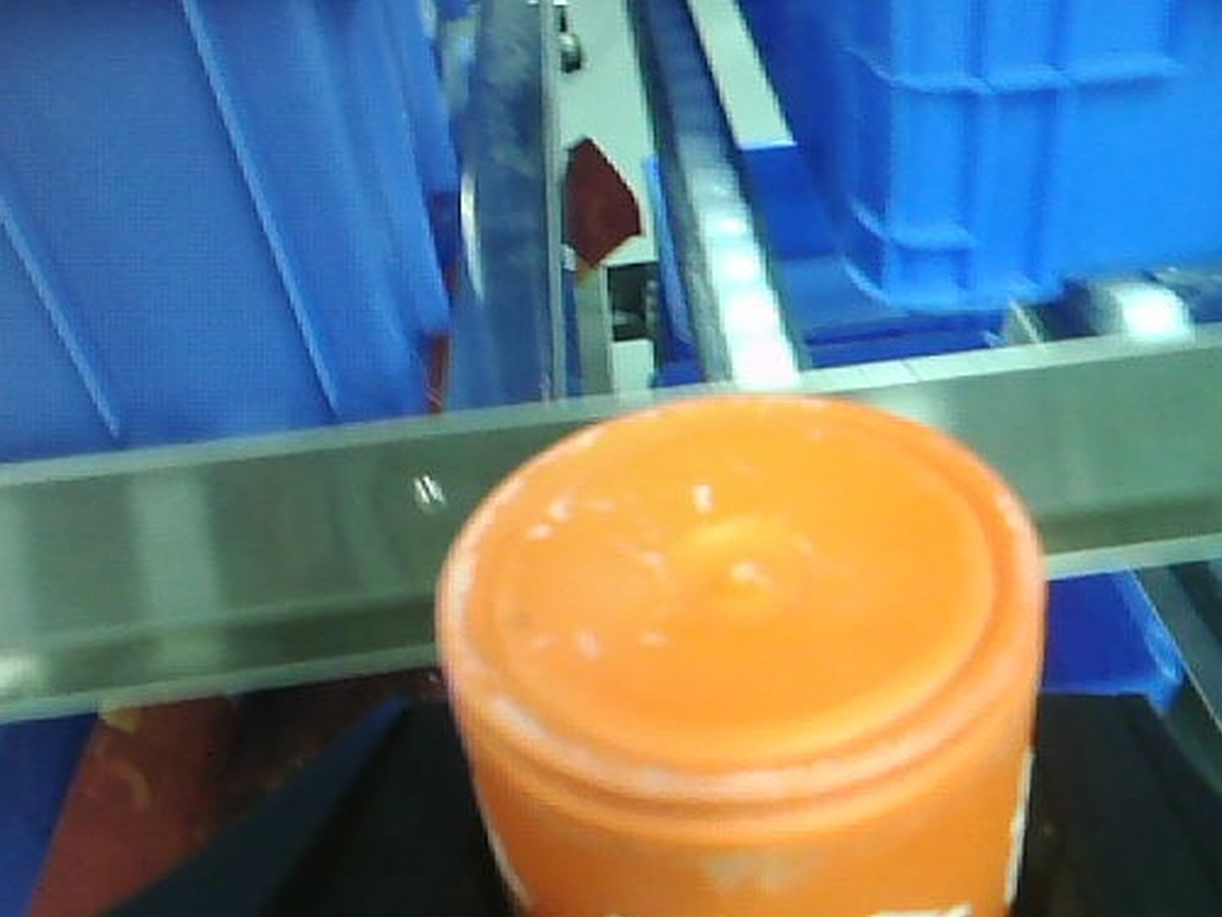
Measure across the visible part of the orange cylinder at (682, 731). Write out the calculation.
Physical size ≈ 4.1 cm
Opposite edges: (459, 731), (1032, 731)
Apparent size = 1032 - 459 = 573 px
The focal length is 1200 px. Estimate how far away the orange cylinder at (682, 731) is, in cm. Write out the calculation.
Depth = focal length * physical size / apparent size = 1200 * 4.1 / 573 = 8.6 cm
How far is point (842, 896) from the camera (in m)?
0.080
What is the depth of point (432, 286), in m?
0.403
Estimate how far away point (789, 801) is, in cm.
7.7
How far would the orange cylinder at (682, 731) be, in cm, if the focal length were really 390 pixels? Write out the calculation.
Depth = focal length * physical size / apparent size = 390 * 4.1 / 573 = 2.8 cm
